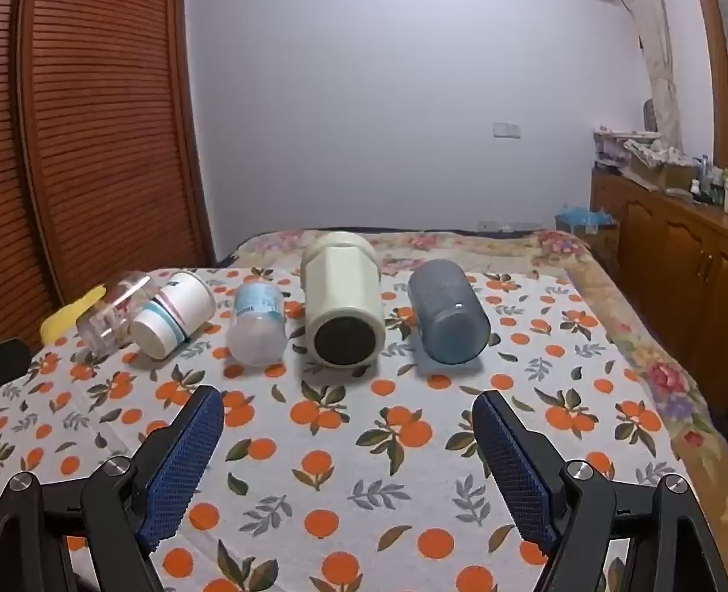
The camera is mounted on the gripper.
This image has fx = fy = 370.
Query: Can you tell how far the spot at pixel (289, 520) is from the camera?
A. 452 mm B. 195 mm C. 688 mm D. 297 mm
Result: B
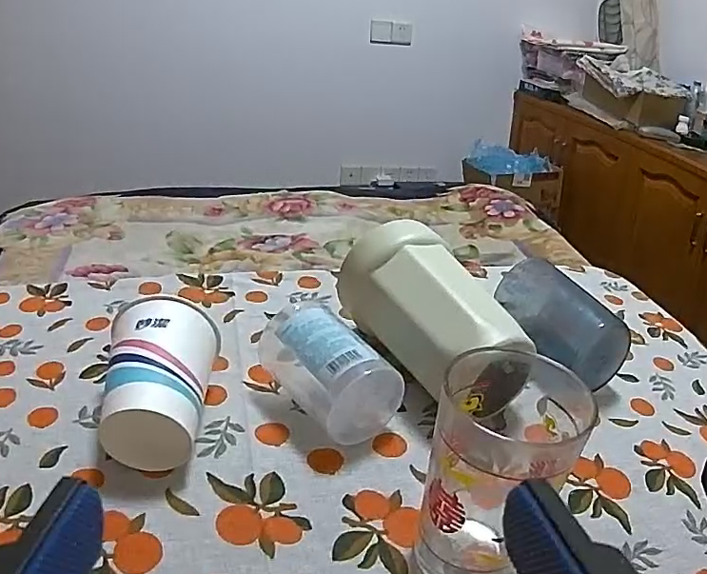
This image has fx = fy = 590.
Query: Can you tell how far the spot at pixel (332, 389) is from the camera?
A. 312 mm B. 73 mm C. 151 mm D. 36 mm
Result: A
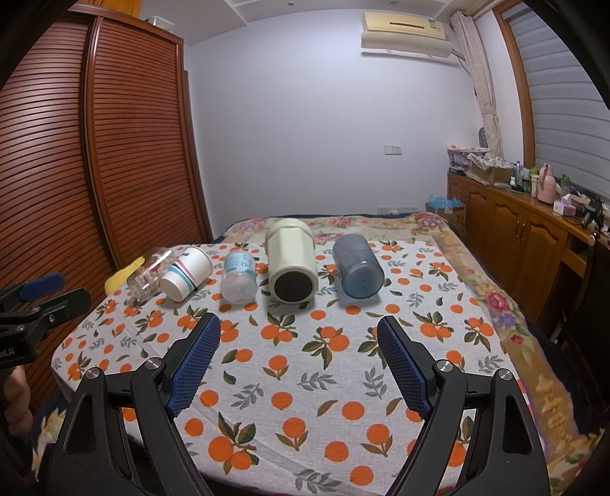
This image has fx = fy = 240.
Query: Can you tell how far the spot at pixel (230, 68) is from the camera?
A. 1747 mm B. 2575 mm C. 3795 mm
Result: A
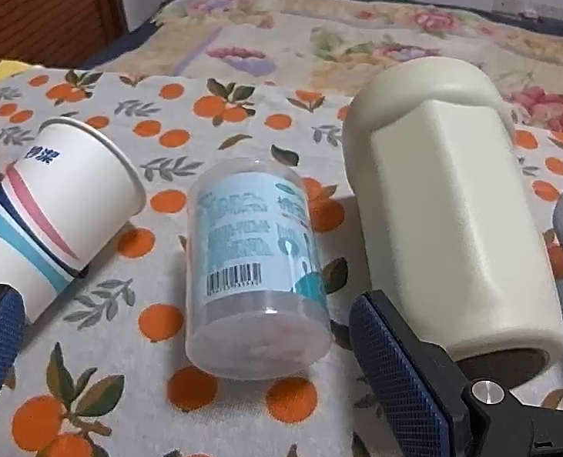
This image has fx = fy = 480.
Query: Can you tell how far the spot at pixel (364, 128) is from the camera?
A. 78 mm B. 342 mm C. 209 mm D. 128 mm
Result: C
